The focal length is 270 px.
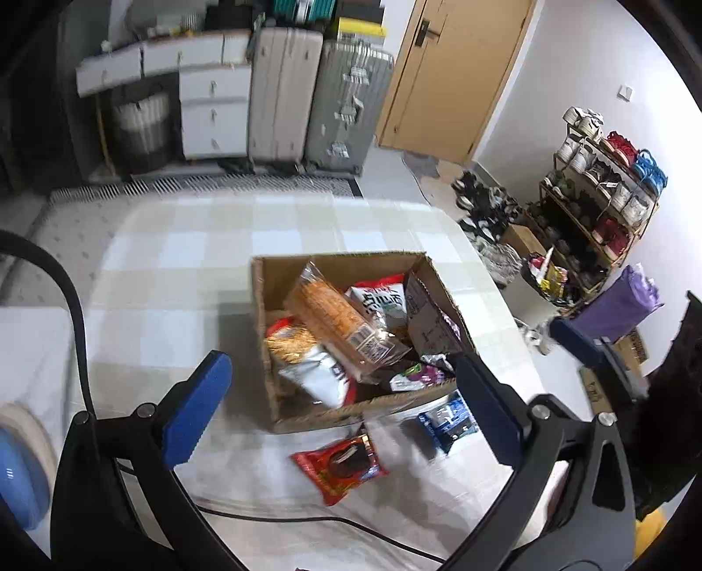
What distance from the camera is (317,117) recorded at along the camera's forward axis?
1.427 meters

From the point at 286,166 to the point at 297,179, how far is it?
0.137 m

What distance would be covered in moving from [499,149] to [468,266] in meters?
2.524

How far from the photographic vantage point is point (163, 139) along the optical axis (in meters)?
1.353

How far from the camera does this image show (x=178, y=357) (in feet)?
1.021

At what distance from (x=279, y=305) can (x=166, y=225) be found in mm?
318

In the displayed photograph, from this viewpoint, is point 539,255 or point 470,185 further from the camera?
point 470,185

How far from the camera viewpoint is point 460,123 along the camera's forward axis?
89.53 inches

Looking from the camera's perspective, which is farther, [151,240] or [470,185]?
[470,185]

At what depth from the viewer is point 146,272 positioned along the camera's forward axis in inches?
14.85

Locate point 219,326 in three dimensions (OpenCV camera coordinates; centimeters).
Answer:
(-18.7, 7.4, 35.9)

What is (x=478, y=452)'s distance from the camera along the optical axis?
1.069 ft

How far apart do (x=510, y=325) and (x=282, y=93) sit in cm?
158.4

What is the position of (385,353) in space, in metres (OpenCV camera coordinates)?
(0.040, 0.080, 0.267)

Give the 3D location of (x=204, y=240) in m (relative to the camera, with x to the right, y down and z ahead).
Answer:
(-0.266, -0.067, 0.451)

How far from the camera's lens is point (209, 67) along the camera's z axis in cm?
102.4

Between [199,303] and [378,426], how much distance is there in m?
0.322

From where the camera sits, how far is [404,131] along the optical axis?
2.282 meters

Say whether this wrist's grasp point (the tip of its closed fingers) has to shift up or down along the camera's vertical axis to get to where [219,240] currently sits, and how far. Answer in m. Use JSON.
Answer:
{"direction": "up", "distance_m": 0.101}

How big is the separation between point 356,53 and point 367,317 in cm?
151.5

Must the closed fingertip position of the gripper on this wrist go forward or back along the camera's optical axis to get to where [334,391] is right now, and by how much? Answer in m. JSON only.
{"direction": "forward", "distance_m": 0.127}

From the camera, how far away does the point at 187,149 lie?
56.33 inches

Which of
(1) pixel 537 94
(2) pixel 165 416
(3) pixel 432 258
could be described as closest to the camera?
(2) pixel 165 416

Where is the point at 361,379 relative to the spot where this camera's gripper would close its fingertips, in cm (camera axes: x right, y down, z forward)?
(1.6, 7.3, 13.5)

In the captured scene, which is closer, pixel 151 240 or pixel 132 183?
pixel 151 240

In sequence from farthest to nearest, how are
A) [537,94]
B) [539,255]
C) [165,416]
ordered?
[537,94], [539,255], [165,416]

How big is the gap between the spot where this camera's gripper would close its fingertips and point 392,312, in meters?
0.207
